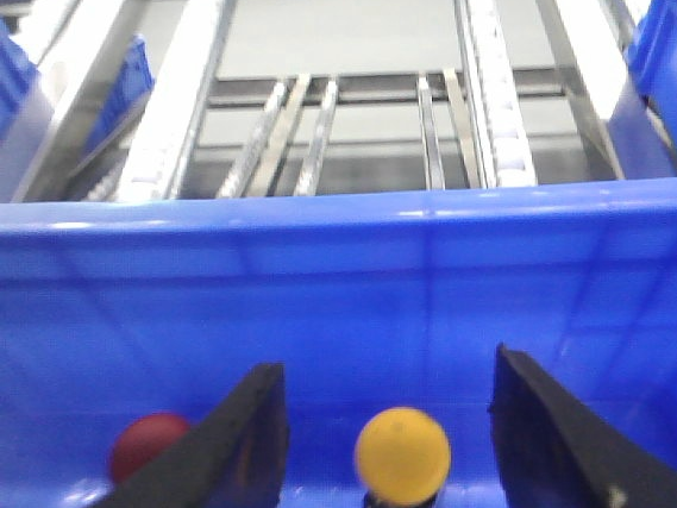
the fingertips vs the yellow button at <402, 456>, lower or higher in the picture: higher
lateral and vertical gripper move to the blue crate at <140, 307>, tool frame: left 10 centimeters, then down 4 centimeters
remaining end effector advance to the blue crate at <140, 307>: 13 centimeters
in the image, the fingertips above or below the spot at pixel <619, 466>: above
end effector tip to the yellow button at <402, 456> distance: 13 centimeters
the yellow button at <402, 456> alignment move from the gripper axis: right 1 centimeter / down 9 centimeters
